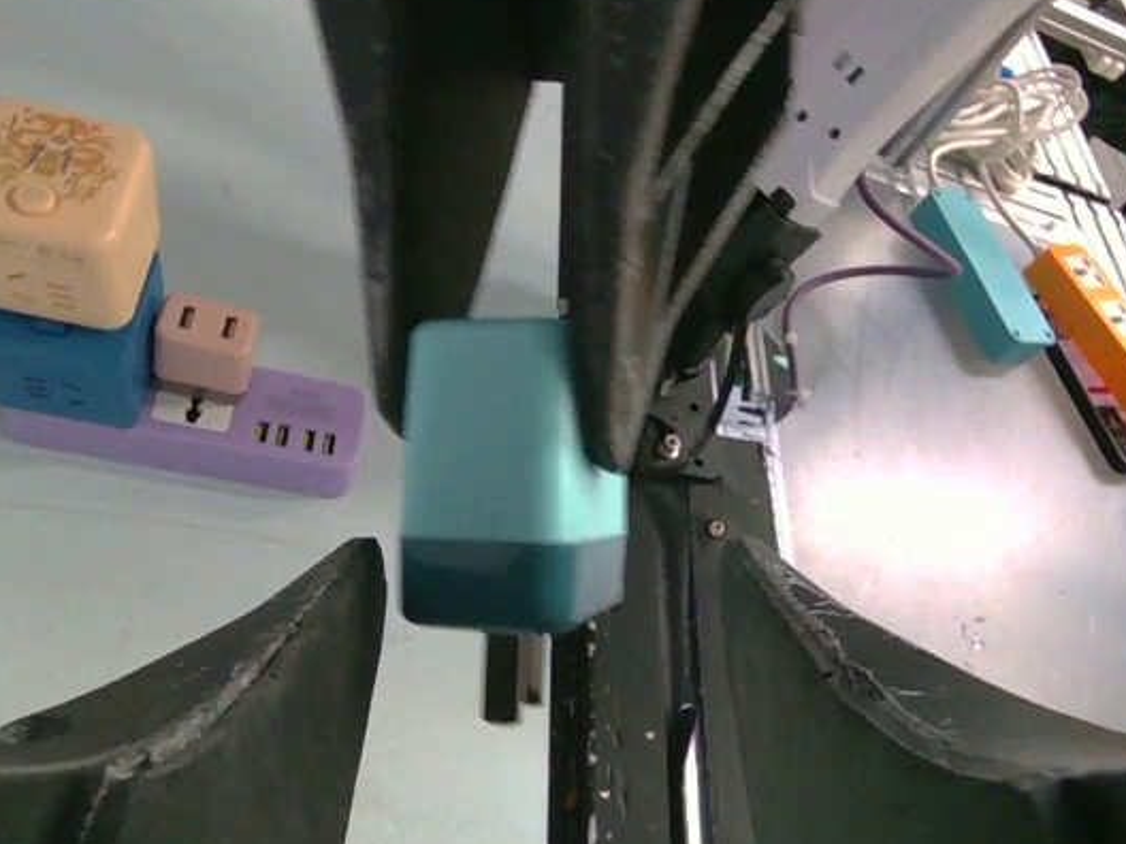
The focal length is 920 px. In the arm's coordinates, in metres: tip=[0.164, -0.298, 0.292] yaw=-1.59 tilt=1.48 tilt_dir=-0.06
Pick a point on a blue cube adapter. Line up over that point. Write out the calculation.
Blue cube adapter: pixel (510, 504)
Going straight down, the gripper lands at: (550, 556)
Offset right in the image ≈ -0.013 m
Offset up in the image ≈ -0.005 m, after correcting for the viewing angle (in raw pixels, the point is above the landing spot)
Image right, in the arm's axes = (cos(yaw), sin(yaw)) = (cos(-1.59), sin(-1.59)) = (-0.019, -1.000)
Image up, in the arm's axes = (-sin(yaw), cos(yaw)) = (1.000, -0.019)
Move = offset right * image right + offset up * image up = -0.013 * (-0.019, -1.000) + (-0.005) * (1.000, -0.019) = (-0.005, 0.013) m
New position = tip + move = (0.164, -0.298) + (-0.005, 0.013) = (0.159, -0.285) m
Length of the move = sqrt((-0.005)^2 + 0.013^2) = 0.014 m
Lined up before the move (within 0.02 m)? 0.014 < 0.02, so yes
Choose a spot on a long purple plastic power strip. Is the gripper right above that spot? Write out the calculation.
Long purple plastic power strip: pixel (303, 403)
Going straight down, the gripper lands at: (550, 556)
Offset right in the image ≈ -0.042 m
Offset up in the image ≈ 0.198 m
Image right, in the arm's axes = (cos(yaw), sin(yaw)) = (cos(-1.59), sin(-1.59)) = (-0.019, -1.000)
Image up, in the arm's axes = (-sin(yaw), cos(yaw)) = (1.000, -0.019)
Move = offset right * image right + offset up * image up = -0.042 * (-0.019, -1.000) + 0.198 * (1.000, -0.019) = (0.199, 0.038) m
New position = tip + move = (0.164, -0.298) + (0.199, 0.038) = (0.363, -0.260) m
Length of the move = sqrt(0.199^2 + 0.038^2) = 0.203 m
Lined up (within 0.02 m)? 0.203 >= 0.02, so no
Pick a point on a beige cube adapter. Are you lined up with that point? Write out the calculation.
Beige cube adapter: pixel (52, 184)
Going straight down, the gripper lands at: (550, 556)
Offset right in the image ≈ -0.140 m
Offset up in the image ≈ 0.187 m
Image right, in the arm's axes = (cos(yaw), sin(yaw)) = (cos(-1.59), sin(-1.59)) = (-0.019, -1.000)
Image up, in the arm's axes = (-sin(yaw), cos(yaw)) = (1.000, -0.019)
Move = offset right * image right + offset up * image up = -0.140 * (-0.019, -1.000) + 0.187 * (1.000, -0.019) = (0.190, 0.136) m
New position = tip + move = (0.164, -0.298) + (0.190, 0.136) = (0.354, -0.162) m
Length of the move = sqrt(0.190^2 + 0.136^2) = 0.234 m
Lined up (within 0.02 m)? 0.234 >= 0.02, so no
